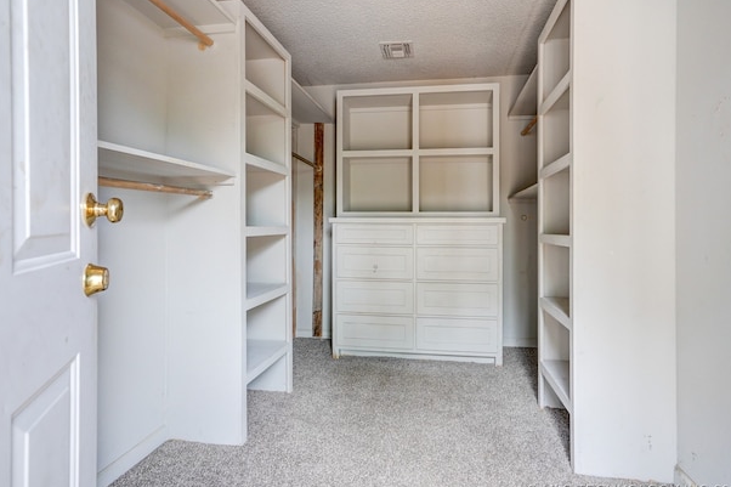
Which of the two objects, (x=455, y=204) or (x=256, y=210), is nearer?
(x=256, y=210)

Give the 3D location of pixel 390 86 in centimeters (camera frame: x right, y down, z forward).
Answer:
(21, -132, 349)

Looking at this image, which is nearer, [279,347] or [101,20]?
[101,20]

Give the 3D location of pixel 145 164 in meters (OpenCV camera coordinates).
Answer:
(-0.76, -0.27, 1.41)

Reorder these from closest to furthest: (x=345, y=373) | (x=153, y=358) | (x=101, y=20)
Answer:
(x=101, y=20), (x=153, y=358), (x=345, y=373)

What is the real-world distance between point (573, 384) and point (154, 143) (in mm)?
1983

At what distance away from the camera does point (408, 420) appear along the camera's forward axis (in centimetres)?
202

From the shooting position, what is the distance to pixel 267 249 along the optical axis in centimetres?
244

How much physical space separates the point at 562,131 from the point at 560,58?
1.18 feet

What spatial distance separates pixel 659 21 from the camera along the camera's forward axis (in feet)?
5.00

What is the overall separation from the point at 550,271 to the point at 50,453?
216cm

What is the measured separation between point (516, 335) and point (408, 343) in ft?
3.30

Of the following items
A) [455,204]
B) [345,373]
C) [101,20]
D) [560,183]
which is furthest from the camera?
[455,204]

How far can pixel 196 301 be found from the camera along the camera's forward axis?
1.84 m

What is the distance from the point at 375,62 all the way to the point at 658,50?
6.09ft

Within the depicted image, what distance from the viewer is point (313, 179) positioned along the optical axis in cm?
365

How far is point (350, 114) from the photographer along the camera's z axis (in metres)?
3.48

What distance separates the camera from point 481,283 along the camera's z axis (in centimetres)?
285

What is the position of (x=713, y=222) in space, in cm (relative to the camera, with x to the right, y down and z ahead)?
(109, -6, 131)

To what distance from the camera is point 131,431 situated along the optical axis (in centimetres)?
166

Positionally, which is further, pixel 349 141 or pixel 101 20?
pixel 349 141

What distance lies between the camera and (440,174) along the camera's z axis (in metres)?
3.42

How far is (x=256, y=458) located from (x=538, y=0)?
2.56 metres
